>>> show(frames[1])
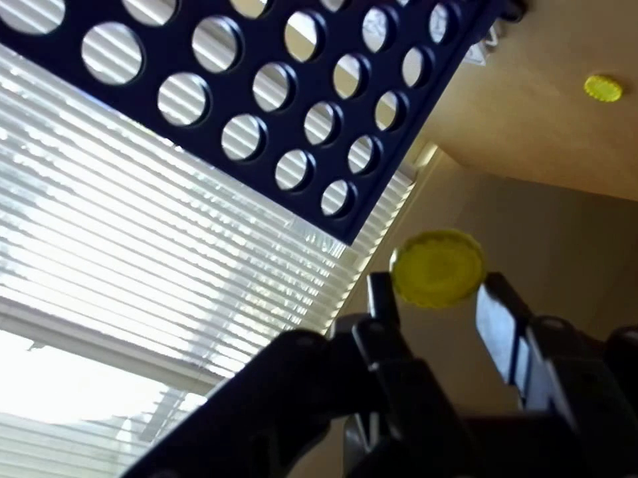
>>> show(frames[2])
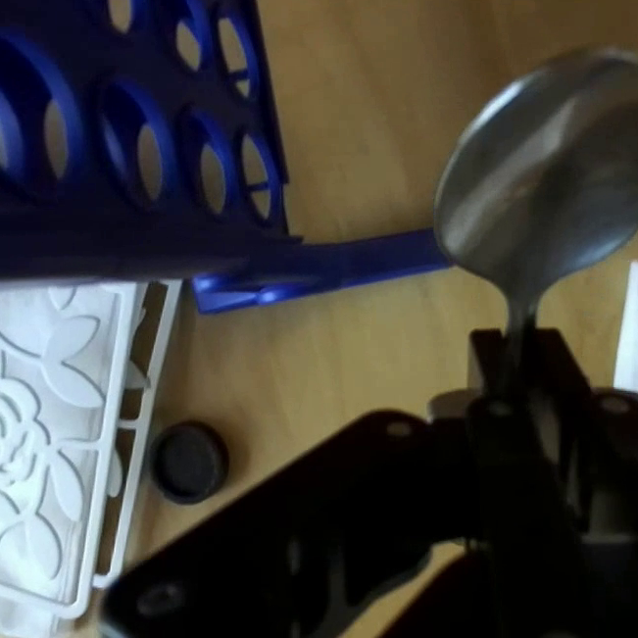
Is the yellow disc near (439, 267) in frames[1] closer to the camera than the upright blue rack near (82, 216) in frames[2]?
no
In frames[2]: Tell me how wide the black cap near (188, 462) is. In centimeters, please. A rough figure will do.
3
